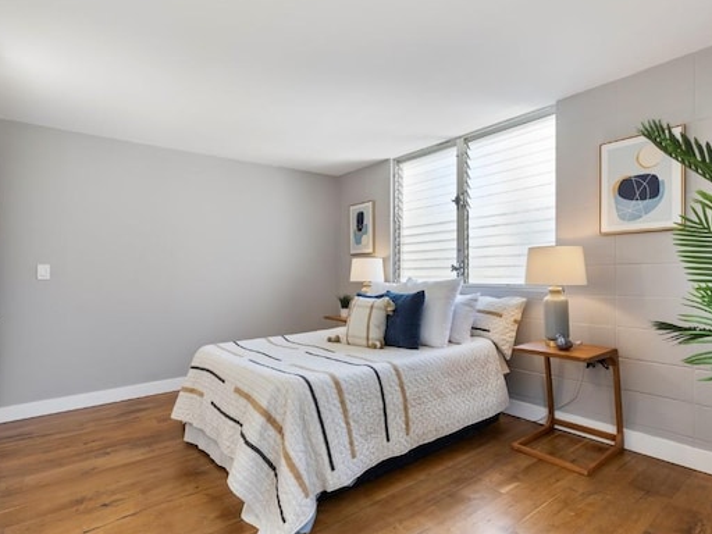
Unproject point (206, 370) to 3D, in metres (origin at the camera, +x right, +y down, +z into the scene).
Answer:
(-0.89, 0.62, 2.44)

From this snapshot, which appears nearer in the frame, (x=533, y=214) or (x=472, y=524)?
(x=472, y=524)

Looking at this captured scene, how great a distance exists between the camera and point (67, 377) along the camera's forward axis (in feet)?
10.9

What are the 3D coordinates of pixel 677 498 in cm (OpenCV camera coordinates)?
(155, 111, 191)

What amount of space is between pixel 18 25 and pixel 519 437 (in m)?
3.63

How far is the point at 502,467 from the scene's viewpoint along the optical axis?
7.39 feet

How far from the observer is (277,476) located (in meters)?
1.75

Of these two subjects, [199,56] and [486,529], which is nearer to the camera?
[486,529]

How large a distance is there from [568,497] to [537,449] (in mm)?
540

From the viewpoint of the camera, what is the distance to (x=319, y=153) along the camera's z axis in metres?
4.09

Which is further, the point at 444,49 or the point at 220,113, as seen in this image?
the point at 220,113

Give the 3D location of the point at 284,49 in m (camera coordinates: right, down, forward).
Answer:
(-0.39, -1.18, 2.24)

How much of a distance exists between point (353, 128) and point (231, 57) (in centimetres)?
128

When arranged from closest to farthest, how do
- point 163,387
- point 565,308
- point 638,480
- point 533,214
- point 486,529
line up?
point 486,529
point 638,480
point 565,308
point 533,214
point 163,387

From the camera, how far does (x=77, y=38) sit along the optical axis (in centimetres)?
212

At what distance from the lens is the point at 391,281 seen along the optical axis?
4.26 meters

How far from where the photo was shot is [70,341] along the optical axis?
3.36m

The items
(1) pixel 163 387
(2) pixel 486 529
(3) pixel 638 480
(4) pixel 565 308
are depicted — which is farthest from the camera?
(1) pixel 163 387

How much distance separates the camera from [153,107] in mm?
2969

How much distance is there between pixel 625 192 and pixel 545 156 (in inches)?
26.6

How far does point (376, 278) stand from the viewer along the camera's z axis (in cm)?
411

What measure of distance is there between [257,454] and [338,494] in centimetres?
51

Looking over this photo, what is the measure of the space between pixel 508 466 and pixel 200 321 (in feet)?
9.87
